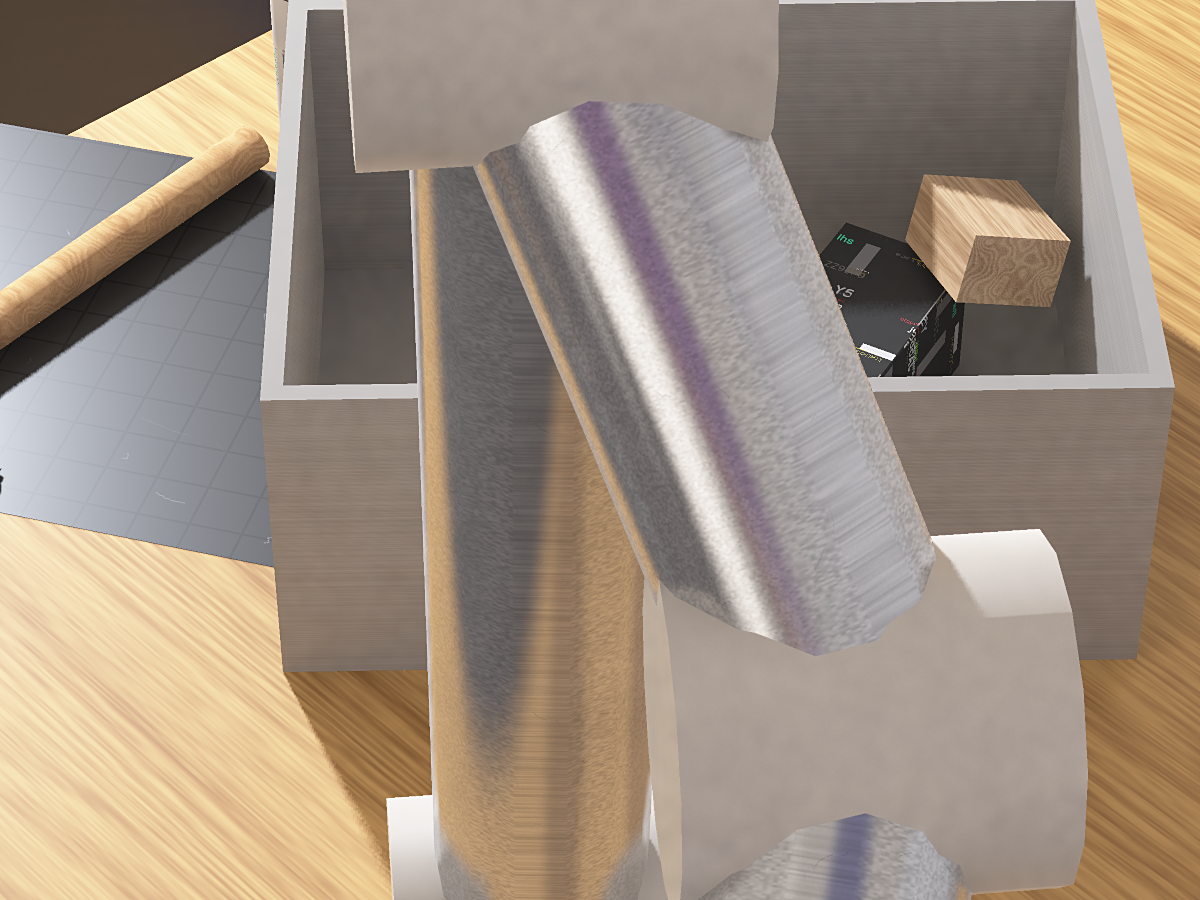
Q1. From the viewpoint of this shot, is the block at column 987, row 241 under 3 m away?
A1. yes

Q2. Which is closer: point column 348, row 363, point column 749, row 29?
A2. point column 749, row 29

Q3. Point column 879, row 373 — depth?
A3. approx. 1.76 m

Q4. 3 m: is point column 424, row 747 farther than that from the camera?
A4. no

